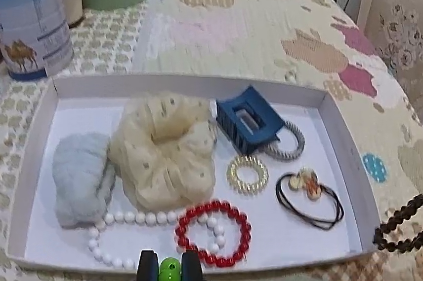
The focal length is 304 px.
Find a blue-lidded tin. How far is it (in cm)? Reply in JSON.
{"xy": [26, 12], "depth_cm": 27.4}
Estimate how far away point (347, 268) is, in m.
0.253
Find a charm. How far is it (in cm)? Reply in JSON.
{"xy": [308, 183], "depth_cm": 28.8}
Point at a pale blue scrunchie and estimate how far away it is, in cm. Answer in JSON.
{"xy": [81, 183], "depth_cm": 23.8}
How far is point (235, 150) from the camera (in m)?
0.309
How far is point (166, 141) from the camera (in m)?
0.287
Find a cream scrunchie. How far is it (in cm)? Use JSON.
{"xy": [165, 150], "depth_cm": 26.9}
